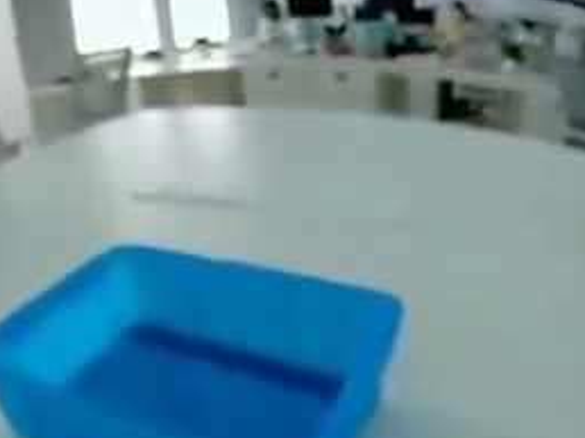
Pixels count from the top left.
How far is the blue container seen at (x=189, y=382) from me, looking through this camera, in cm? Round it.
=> 23
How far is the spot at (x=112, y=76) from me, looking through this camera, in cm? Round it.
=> 192
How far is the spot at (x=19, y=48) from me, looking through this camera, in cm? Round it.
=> 284
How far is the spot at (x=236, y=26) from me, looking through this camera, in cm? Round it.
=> 502
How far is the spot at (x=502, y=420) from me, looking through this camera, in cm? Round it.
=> 21
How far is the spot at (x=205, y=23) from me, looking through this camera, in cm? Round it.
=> 496
